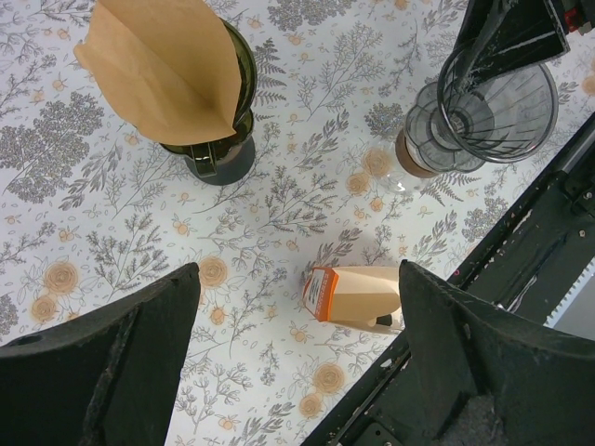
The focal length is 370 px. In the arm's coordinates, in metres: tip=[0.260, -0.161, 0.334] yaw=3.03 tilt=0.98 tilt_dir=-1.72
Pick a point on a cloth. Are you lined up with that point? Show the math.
Cloth: pixel (297, 280)
Going straight down, the gripper lands at: (284, 268)
Error right in the picture ≈ 0.018 m
Error up in the picture ≈ -0.015 m
Picture right, in the arm's axes = (cos(yaw), sin(yaw)) = (cos(3.03), sin(3.03)) = (-0.994, 0.111)
Picture up, in the arm's axes = (-sin(yaw), cos(yaw)) = (-0.111, -0.994)
Move = error right * picture right + error up * picture up = 0.018 * (-0.994, 0.111) + (-0.015) * (-0.111, -0.994) = (-0.016, 0.017) m
Target = tip + move = (0.260, -0.161) + (-0.016, 0.017) = (0.244, -0.144) m
Distance to move = sqrt((-0.016)^2 + 0.017^2) = 0.023 m
Lined up (within 0.02 m)? 0.023 >= 0.02, so no
